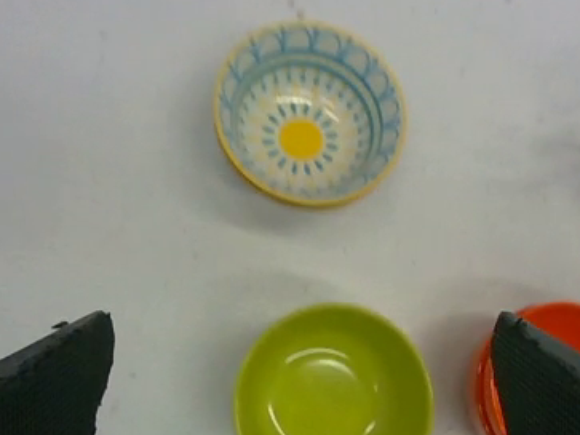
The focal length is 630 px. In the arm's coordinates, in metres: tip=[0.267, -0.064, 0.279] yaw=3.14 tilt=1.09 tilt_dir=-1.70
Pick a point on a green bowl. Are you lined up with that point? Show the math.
Green bowl: pixel (331, 395)
Where the gripper would land if it went straight down: (215, 387)
Error right in the image ≈ 0.072 m
Error up in the image ≈ -0.005 m
Image right, in the arm's axes = (cos(yaw), sin(yaw)) = (cos(3.14), sin(3.14)) = (-1.000, 0.002)
Image up, in the arm's axes = (-sin(yaw), cos(yaw)) = (-0.002, -1.000)
Move = error right × image right + error up × image up = 0.072 × (-1.000, 0.002) + (-0.005) × (-0.002, -1.000) = (-0.072, 0.005) m
Target = tip + move = (0.267, -0.064) + (-0.072, 0.005) = (0.195, -0.059) m
Length of the move = √((-0.072)² + 0.005²) = 0.072 m
Lined up (within 0.02 m)? 0.072 ≥ 0.02, so no
